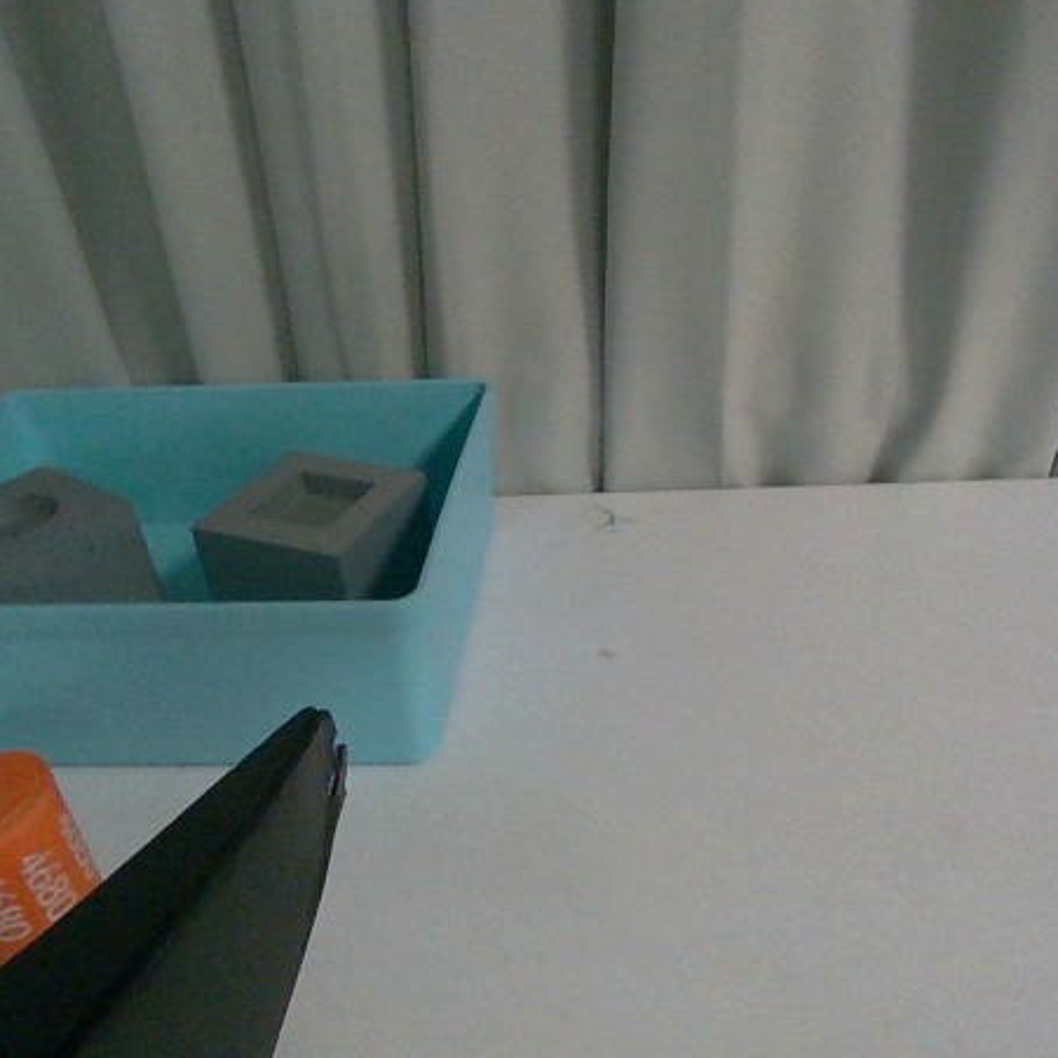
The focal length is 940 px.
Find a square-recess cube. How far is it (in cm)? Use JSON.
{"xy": [313, 531], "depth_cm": 47.7}
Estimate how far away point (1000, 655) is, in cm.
51.5
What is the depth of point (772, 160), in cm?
54.3
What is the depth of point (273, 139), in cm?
53.0
